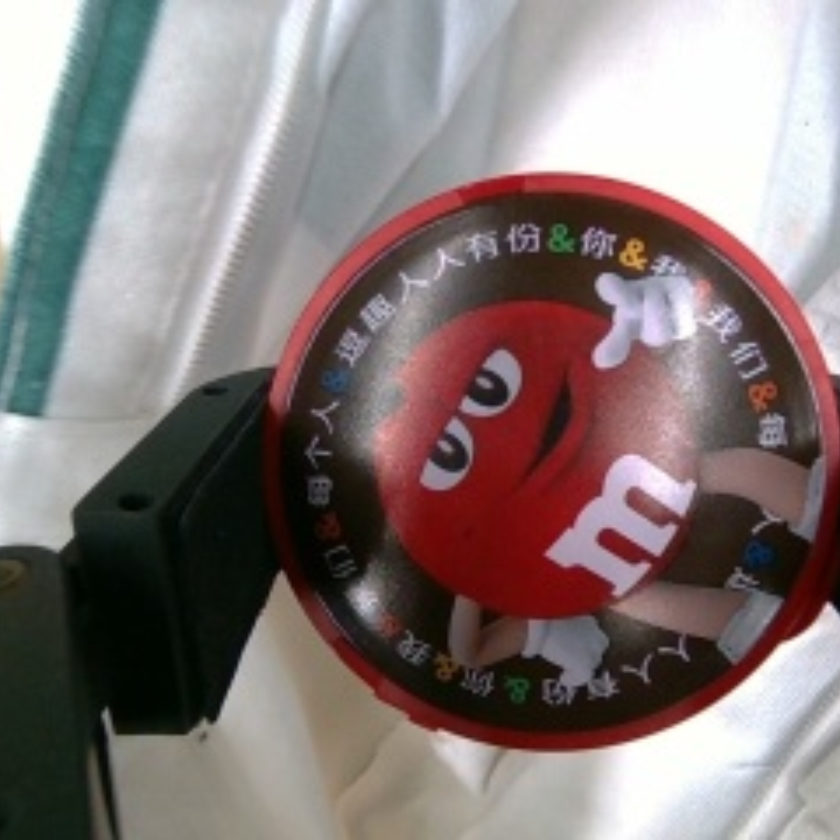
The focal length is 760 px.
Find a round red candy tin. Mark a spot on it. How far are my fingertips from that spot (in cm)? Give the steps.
Where the fingertips would meet: at (561, 433), depth: about 11.2 cm
Round red candy tin: at (551, 428), depth: about 7.6 cm
Forward = object depth - fingertip depth = 7.6 - 11.2 = -3.6 cm
Right of the fingertips: about -0.4 cm
Down from the fingertips: about -0.1 cm
Total distance = sqrt(forward^2 + right^2 + down^2) = sqrt((-3.6)^2 + (-0.4)^2 + (-0.1)^2) = 3.6 cm
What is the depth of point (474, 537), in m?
0.077
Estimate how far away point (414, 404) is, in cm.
7.8
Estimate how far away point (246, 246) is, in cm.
13.5
